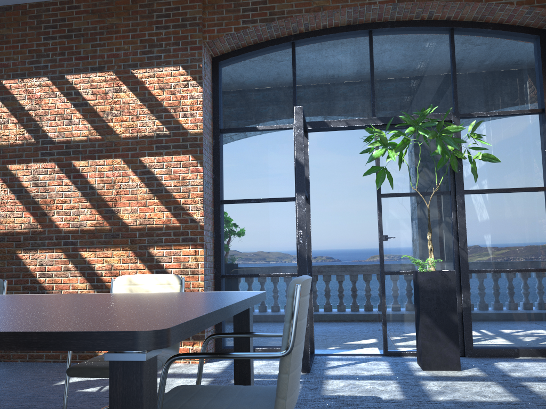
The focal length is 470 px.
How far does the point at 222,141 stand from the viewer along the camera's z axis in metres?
5.40

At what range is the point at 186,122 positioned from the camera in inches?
196

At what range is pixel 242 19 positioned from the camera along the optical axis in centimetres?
502

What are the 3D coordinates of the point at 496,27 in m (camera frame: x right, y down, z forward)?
(2.37, -2.07, 5.00)

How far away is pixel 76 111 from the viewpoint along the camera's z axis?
5167 millimetres

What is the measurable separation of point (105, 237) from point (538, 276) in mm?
4497

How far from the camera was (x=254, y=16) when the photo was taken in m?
5.01

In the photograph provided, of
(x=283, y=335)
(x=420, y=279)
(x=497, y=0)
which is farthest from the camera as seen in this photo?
(x=497, y=0)

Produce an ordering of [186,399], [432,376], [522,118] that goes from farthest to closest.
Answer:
[522,118] → [432,376] → [186,399]

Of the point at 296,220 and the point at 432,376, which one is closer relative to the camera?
the point at 432,376

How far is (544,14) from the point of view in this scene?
4.68m

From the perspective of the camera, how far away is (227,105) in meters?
5.43

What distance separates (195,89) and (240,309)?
3431mm

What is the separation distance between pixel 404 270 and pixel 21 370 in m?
3.98

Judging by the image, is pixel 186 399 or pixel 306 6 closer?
pixel 186 399

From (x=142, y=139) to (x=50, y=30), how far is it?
1.70 meters

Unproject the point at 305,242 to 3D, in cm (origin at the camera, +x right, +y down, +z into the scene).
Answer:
(30, 18, 434)

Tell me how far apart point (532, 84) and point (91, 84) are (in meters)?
4.72

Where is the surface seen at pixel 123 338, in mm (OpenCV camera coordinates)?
(-383, 297, 1214)

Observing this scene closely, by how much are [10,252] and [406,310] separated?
4.30 m

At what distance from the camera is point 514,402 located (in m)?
3.23

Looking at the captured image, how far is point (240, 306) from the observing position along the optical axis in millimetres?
2146

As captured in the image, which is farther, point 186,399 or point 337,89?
point 337,89
